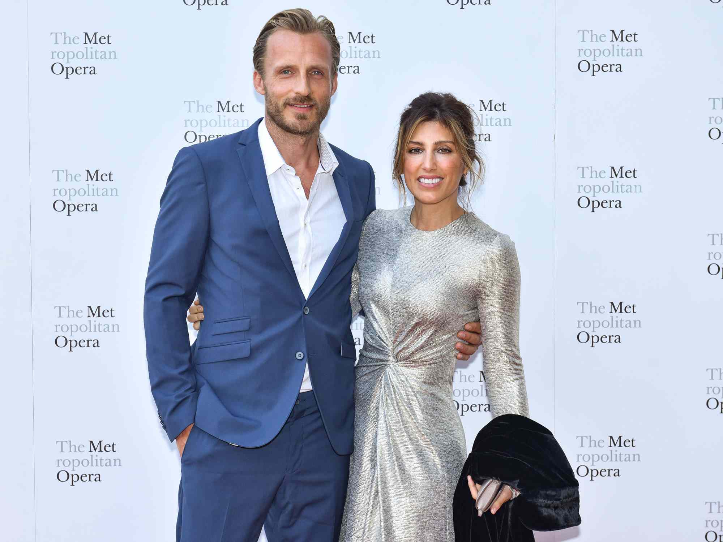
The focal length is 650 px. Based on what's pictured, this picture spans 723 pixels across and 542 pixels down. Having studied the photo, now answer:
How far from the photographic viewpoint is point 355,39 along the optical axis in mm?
3082

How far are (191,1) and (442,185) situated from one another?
1.87 metres

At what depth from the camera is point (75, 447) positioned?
3125mm

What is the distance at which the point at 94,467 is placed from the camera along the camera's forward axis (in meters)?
3.13

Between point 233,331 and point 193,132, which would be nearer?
point 233,331

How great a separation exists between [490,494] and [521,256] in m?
1.70

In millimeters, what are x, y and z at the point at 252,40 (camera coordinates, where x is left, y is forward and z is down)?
(516, 3078, -1096)

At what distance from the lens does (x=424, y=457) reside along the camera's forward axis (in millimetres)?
1801

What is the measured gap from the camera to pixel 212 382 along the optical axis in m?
1.79

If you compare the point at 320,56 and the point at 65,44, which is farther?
the point at 65,44

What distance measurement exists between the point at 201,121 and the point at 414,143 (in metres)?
1.56

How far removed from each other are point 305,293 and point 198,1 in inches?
74.9

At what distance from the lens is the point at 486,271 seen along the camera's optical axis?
1.80 m

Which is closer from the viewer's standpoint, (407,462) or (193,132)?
(407,462)

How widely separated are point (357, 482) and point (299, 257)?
2.19ft

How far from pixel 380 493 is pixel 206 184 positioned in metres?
0.98

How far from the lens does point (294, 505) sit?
6.00 ft

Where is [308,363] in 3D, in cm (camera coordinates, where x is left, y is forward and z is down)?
(15, 178, 26)

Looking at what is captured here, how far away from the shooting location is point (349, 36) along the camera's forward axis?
3078 millimetres

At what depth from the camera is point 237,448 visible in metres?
1.76

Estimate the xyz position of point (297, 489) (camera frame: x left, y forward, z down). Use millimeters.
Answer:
(180, 1824, 615)
